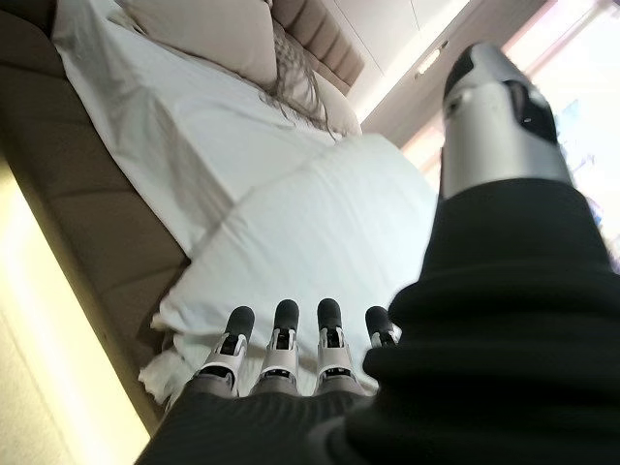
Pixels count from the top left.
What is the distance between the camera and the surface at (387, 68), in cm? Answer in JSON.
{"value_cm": 257.1}

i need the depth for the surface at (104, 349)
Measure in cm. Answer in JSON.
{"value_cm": 44.4}

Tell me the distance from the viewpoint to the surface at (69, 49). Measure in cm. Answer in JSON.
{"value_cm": 71.6}

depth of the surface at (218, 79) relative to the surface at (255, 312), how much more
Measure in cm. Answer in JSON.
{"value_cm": 47.3}

